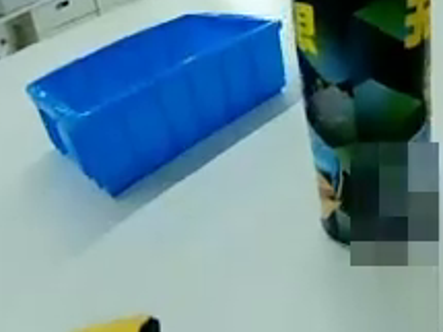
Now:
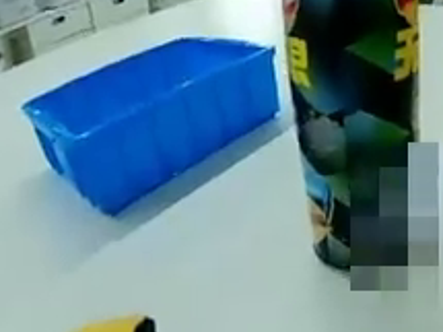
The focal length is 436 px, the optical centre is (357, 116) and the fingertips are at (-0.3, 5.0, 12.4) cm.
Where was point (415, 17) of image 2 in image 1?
out of view
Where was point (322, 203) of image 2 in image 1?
[330, 176]
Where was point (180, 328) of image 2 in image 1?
[187, 309]
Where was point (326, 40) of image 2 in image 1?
[334, 5]
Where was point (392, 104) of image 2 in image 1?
[403, 73]
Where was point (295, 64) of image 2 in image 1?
[302, 32]
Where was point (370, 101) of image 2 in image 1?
[380, 70]
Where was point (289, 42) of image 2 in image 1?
[295, 9]
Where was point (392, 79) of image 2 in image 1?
[403, 46]
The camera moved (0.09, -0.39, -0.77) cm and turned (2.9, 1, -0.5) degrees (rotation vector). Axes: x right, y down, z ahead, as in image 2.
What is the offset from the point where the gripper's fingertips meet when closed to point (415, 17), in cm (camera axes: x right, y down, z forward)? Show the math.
In image 1: out of view, so can't triangulate
Depth ≈ 19.9 cm
Right of the camera = (x - centre x) × depth / focal length = (415 - 357) × 19.9 / 436 = 2.6 cm
Down from the camera = (y - centre y) × depth / focal length = (17 - 116) × 19.9 / 436 = -4.5 cm
Offset = (right, down, depth) - fingertips = (2.6, -4.5, 19.9) - (-0.3, 5.0, 12.4) = (2.9, -9.5, 7.5) cm
If I closed now, would that point be between the fingertips? no
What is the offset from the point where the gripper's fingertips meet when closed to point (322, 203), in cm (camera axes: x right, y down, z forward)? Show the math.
In image 1: (330, 176)
Lens distortion: small
Without the rotation = (330, 176) rotated by (-2.9, -1, 0.5) degrees = (321, 198)
Shift in y = 198 - 203 = -5 px, too small to triangulate
Depth ≈ 23.4 cm
Right of the camera = (x - centre x) × depth / focal length = (322 - 357) × 23.4 / 436 = -1.9 cm
Down from the camera = (y - centre y) × depth / focal length = (203 - 116) × 23.4 / 436 = 4.7 cm
Offset = (right, down, depth) - fingertips = (-1.9, 4.7, 23.4) - (-0.3, 5.0, 12.4) = (-1.6, -0.3, 11.0) cm
If I closed now, would that point be between the fingertips? no
